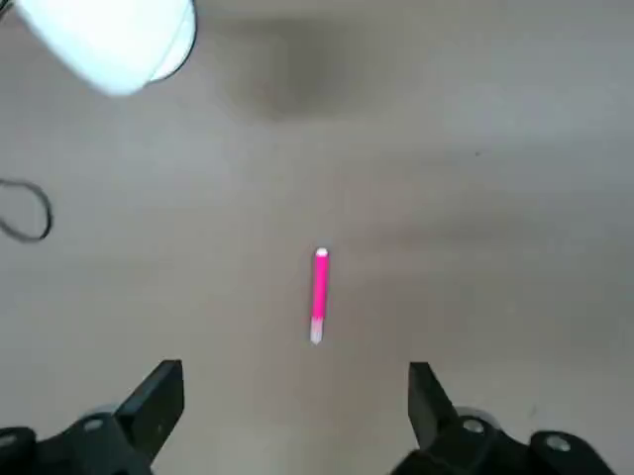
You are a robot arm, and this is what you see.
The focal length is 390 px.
Operator: How far is the surface at (x=407, y=430) from me, looking through this camera in centimetres? Leave out the unit.
Robot: 57.8
Operator: How far is the surface at (x=510, y=190) from me, looking through this camera in centimetres? Leave out the unit.
Robot: 49.6
Operator: How far is the pink pen seen at (x=319, y=296) from me, looking through this camera in centimetres? Leave out the unit.
Robot: 52.0
Operator: How far is the surface at (x=91, y=187) from me, looking through this camera in centimetres? Leave out the unit.
Robot: 49.5
Operator: How far is the surface at (x=574, y=375) from me, looking through this camera in centimetres? Leave out the unit.
Robot: 55.8
Operator: How far is the surface at (x=592, y=457) from me, looking through this camera in centimetres? Leave out the unit.
Robot: 8.5
Operator: How far away does the surface at (x=420, y=280) sit from the point where this was shot in centimetres? Leave out the unit.
Robot: 52.3
Operator: For this image, determine the depth of the surface at (x=58, y=79). Use centimetres. Leave out the unit.
Robot: 46.4
